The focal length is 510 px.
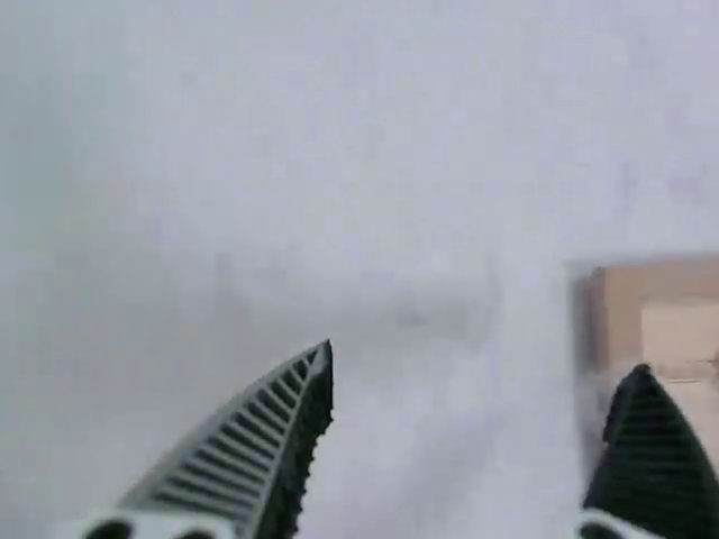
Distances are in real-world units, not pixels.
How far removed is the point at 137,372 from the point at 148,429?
0.062 feet

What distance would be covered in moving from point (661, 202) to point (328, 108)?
0.108m

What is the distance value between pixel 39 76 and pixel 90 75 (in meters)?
0.019

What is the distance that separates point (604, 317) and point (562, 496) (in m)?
0.056

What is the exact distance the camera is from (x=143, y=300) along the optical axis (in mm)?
168

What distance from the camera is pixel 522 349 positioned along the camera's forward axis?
15.9cm

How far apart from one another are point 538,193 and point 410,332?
0.060 meters

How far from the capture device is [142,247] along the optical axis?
0.554ft

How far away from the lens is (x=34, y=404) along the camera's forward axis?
0.554ft

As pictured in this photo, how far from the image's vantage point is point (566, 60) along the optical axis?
161mm

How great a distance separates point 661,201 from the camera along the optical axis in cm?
15.7

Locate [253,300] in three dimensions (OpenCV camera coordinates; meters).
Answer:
(-0.034, 0.011, 0.165)

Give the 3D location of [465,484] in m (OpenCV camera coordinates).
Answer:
(0.033, 0.067, 0.158)

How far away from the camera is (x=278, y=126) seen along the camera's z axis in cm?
16.7

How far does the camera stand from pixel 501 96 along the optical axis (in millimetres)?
162

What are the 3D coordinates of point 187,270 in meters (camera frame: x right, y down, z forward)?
(-0.057, 0.001, 0.167)

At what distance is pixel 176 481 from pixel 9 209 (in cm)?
13.8

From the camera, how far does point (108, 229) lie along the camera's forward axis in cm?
17.0
